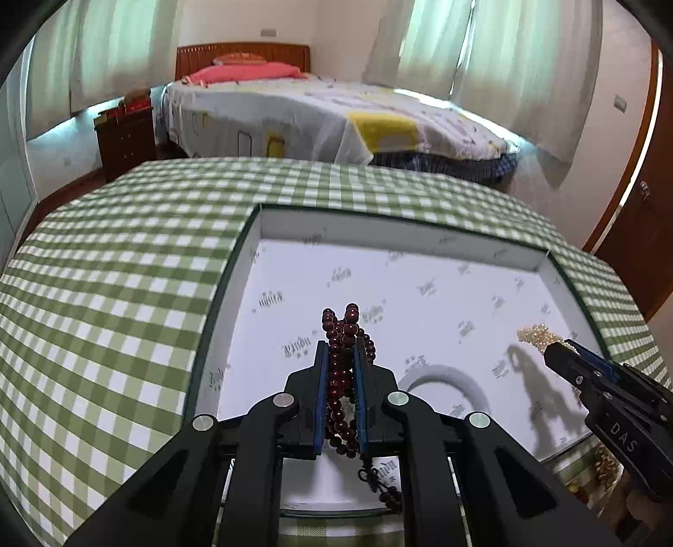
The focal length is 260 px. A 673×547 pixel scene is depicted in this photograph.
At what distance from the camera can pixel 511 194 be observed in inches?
55.47

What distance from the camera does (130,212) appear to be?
0.807ft

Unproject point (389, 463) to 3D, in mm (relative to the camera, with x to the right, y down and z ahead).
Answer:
(28, 101, 112)

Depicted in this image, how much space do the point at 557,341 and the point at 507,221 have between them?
0.870 feet

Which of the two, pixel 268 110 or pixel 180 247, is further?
pixel 268 110

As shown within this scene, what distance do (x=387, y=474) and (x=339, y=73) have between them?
106.29 inches

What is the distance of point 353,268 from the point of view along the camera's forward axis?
0.717 feet

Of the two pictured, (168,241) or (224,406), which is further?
(168,241)

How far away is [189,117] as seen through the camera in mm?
1009

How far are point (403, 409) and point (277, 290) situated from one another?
0.457ft

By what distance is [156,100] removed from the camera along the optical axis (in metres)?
1.350

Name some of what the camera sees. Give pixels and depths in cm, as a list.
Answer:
- checked tabletop (122, 253): 19.6 cm

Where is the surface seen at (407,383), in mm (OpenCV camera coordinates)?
(43, 66, 145)

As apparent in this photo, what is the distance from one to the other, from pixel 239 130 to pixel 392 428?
861 millimetres

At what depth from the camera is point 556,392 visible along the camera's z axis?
0.479 ft

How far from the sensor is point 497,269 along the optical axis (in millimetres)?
250

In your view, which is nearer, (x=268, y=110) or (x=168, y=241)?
(x=168, y=241)

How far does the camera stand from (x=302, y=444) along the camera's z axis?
0.060 metres
